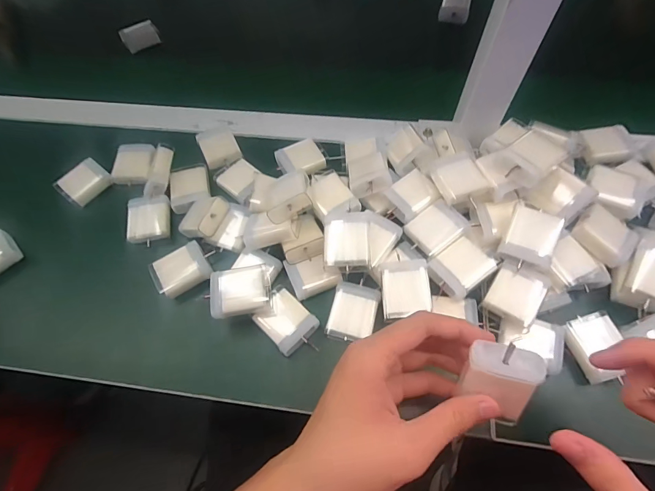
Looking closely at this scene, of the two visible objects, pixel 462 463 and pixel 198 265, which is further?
pixel 462 463

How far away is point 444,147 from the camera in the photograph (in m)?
0.38

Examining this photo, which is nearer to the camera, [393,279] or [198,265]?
[393,279]

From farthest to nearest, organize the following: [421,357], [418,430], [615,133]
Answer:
[615,133]
[421,357]
[418,430]

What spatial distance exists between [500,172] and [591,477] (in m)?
0.24

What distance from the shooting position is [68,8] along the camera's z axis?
2.743ft

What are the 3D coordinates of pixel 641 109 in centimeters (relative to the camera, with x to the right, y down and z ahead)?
(71.6, -31.1, 83.9)

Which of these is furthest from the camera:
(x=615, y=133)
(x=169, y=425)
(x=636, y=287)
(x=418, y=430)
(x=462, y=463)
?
(x=169, y=425)

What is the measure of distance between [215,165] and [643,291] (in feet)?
1.40

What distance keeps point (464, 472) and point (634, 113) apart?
886 millimetres

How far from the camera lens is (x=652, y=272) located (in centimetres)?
30.0

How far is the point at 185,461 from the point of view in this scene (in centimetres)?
71.0

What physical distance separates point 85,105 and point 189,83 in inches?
14.91

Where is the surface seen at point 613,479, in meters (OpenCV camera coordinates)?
(0.141, 0.116, 0.181)

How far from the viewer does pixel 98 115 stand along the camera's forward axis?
481 millimetres

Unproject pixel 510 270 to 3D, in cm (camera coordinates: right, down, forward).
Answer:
(15.8, 2.2, 31.7)

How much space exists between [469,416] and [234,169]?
1.074 ft

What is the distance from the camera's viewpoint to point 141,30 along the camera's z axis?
54.4 cm

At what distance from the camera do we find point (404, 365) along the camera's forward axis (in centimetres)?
26.6

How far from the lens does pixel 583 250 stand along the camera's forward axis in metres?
0.33

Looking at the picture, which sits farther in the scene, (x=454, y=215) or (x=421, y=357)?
(x=454, y=215)

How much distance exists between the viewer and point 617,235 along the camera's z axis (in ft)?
1.09

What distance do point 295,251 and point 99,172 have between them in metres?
0.26
